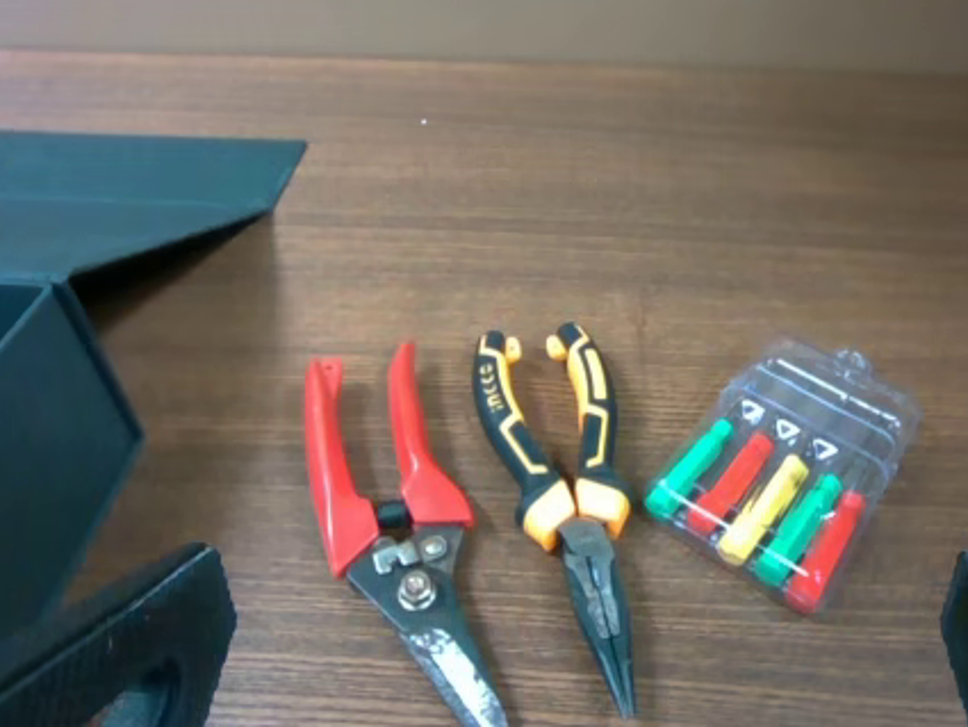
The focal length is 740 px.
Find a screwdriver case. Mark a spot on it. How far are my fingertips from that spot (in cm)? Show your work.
Where the fingertips would meet: pixel (588, 585), depth ≈ 9.5 cm
Screwdriver case: pixel (766, 491), depth ≈ 27.7 cm
Forward = object depth - fingertip depth = 27.7 - 9.5 = 18.2 cm
Right of the fingertips ≈ 6.6 cm
Down from the fingertips ≈ 3.2 cm
Straight-line distance = sqrt(forward^2 + right^2 + down^2) = sqrt(18.2^2 + 6.6^2 + 3.2^2) = 19.6 cm
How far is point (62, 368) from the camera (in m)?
0.243
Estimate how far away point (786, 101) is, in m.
0.557
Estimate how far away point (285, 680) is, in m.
0.227
